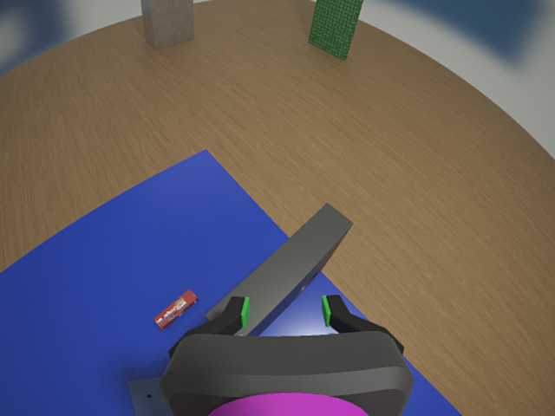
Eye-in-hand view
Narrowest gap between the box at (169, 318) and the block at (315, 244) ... 48 mm
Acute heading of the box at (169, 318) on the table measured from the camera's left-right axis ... 47°
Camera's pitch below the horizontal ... 55°
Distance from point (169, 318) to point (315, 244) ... 186 mm
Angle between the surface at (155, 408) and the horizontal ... 0°
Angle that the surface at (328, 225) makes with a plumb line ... 90°
